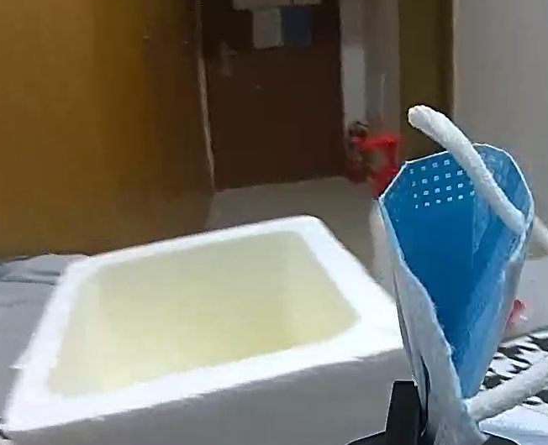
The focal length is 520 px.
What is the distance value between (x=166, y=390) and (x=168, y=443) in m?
0.021

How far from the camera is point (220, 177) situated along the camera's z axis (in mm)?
4050

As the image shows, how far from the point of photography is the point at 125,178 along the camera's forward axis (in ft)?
5.326

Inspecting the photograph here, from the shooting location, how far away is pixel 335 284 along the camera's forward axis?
251 millimetres

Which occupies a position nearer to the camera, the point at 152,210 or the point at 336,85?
the point at 152,210

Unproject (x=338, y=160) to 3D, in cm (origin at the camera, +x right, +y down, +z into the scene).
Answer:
(49.7, -48.6, 405.1)

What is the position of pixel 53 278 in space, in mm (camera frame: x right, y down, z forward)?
(-619, 136, 1332)

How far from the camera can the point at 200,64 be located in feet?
12.398

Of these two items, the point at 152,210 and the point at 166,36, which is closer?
the point at 152,210

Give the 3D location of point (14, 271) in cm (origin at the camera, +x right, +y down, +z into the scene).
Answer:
(-78.2, 12.3, 139.3)

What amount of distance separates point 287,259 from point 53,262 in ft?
4.114

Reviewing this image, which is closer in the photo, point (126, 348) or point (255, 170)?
point (126, 348)

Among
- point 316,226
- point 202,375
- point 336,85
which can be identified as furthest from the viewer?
point 336,85

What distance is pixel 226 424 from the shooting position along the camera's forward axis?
18.6 cm

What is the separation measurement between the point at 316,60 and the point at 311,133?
0.562 meters

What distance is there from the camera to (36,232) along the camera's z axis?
144.8 centimetres

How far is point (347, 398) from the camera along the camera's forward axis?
7.55 inches

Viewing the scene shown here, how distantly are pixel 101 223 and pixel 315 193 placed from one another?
2400mm

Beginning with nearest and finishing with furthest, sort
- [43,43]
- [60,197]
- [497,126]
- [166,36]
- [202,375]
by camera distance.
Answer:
[202,375]
[43,43]
[60,197]
[497,126]
[166,36]

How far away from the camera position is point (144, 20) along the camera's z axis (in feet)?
6.354

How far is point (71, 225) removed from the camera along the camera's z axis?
1449 millimetres

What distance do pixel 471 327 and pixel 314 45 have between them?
154.51 inches

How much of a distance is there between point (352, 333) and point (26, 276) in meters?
1.385
